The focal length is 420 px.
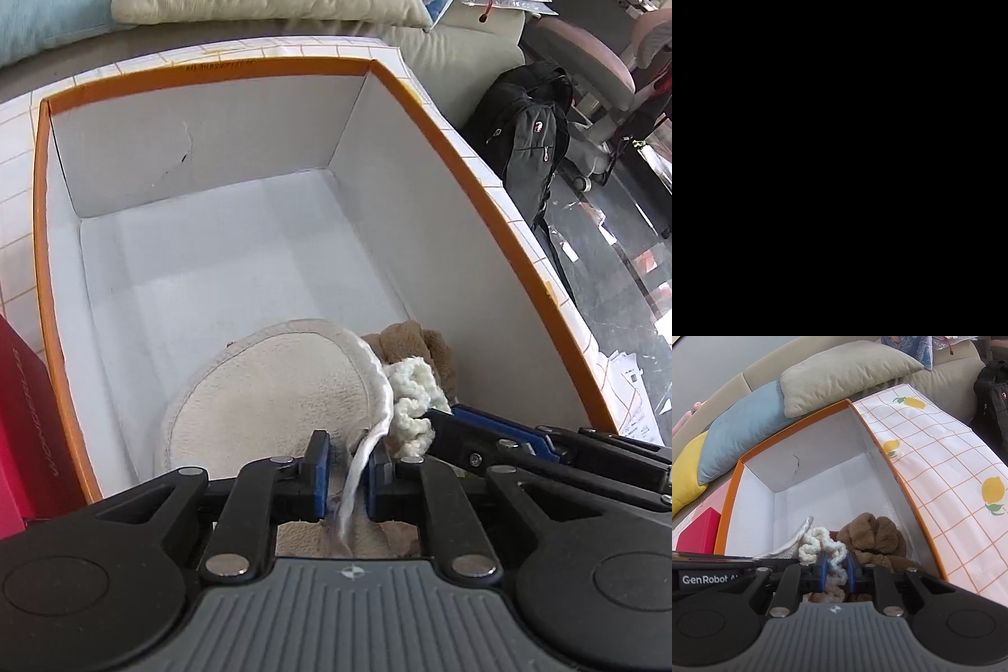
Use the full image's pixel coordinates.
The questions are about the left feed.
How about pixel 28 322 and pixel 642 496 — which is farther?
pixel 28 322

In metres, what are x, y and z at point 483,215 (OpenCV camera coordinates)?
(0.079, -0.066, 0.210)

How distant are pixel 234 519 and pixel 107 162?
0.780 ft

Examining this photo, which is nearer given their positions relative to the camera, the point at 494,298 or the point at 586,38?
the point at 494,298

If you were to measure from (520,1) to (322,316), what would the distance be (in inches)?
32.84

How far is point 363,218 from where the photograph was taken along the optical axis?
0.310 m

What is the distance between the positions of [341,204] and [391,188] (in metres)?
0.061

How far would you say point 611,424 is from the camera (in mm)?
171

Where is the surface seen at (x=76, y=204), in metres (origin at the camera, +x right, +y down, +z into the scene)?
(-0.176, -0.089, 0.233)

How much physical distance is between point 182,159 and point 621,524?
290 millimetres

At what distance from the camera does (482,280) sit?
0.226 m

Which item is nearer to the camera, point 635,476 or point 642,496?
point 642,496

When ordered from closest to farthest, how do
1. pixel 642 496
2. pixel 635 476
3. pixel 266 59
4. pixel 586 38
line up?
pixel 642 496 → pixel 635 476 → pixel 266 59 → pixel 586 38

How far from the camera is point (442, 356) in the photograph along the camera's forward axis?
23.8 centimetres

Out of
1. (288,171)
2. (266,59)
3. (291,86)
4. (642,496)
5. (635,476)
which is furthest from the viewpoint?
(288,171)

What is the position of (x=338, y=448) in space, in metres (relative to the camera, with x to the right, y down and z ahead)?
(0.001, 0.037, 0.135)

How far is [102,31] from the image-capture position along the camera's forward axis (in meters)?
0.323

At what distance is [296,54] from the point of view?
383 millimetres

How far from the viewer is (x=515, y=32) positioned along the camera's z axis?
0.690 meters

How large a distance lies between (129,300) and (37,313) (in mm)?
68

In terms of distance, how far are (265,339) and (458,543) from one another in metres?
0.122

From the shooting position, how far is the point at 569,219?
115.0 centimetres

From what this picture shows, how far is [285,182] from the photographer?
1.026ft
